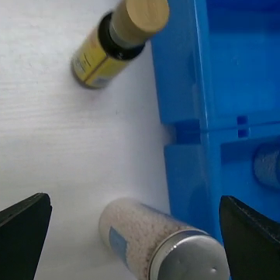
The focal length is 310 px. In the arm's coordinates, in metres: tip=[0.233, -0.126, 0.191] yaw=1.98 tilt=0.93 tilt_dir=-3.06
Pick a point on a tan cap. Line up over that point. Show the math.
Tan cap: pixel (141, 10)
Where the gripper would land: (69, 179)
Error right in the picture ≈ 0.015 m
Error up in the picture ≈ 0.107 m
Picture right, in the arm's axes = (cos(yaw), sin(yaw)) = (cos(1.98), sin(1.98)) = (-0.398, 0.917)
Picture up, in the arm's axes = (-sin(yaw), cos(yaw)) = (-0.917, -0.398)
Move = error right · picture right + error up · picture up = 0.015 · (-0.398, 0.917) + 0.107 · (-0.917, -0.398) = (-0.104, -0.029) m
Goal = tip + move = (0.233, -0.126) + (-0.104, -0.029) = (0.129, -0.155) m
Distance to move = √((-0.104)² + (-0.029)²) = 0.108 m
Lined up before the move (within 0.02 m)? 0.108 ≥ 0.02, so no
